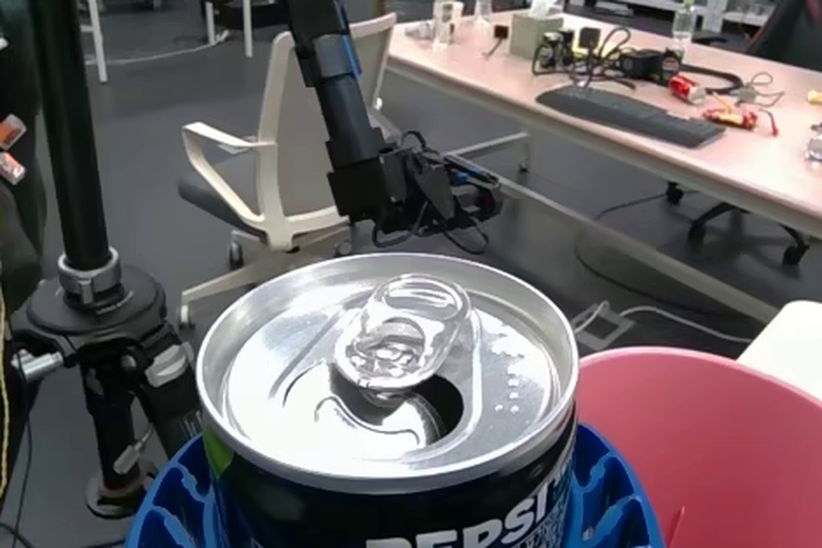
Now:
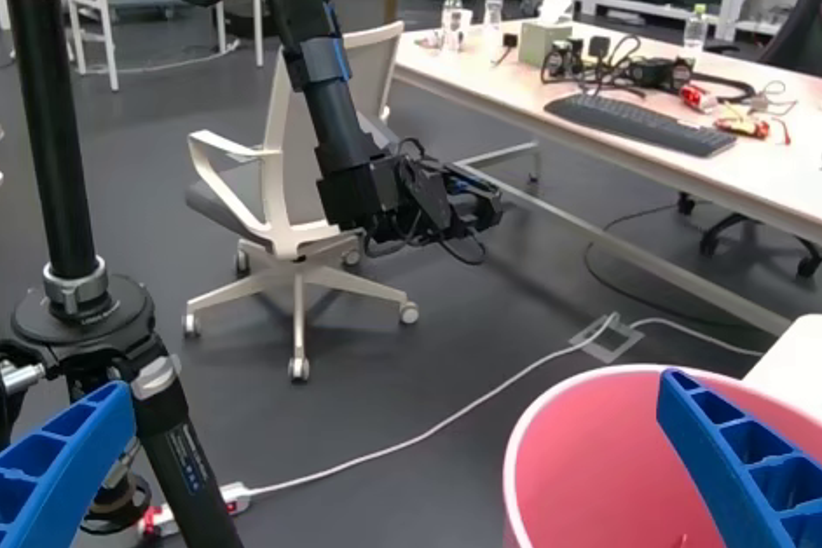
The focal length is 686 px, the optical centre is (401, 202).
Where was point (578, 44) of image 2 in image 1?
[569, 36]
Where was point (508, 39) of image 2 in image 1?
[499, 30]
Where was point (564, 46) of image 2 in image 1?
[555, 37]
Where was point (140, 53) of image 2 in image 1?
[128, 43]
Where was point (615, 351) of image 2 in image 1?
[605, 339]
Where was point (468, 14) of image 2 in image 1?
[459, 6]
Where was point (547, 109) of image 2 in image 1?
[538, 100]
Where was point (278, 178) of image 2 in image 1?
[273, 170]
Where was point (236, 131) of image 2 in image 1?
[228, 123]
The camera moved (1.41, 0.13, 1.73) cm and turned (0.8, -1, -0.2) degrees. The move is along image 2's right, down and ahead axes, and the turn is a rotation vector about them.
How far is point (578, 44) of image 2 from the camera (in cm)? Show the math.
In image 1: (569, 36)
Lens distortion: small
Without the rotation = (569, 36) rotated by (-0.8, 1, 0.2) degrees = (582, 46)
Parallax in x = 582 - 578 = 4 px, too small to triangulate
Depth ≈ 209.1 cm
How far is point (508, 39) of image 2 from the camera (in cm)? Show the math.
In image 1: (499, 30)
Lens distortion: small
Without the rotation = (499, 30) rotated by (-0.8, 1, 0.2) degrees = (511, 40)
Parallax in x = 511 - 508 = 3 px, too small to triangulate
Depth ≈ 245.8 cm
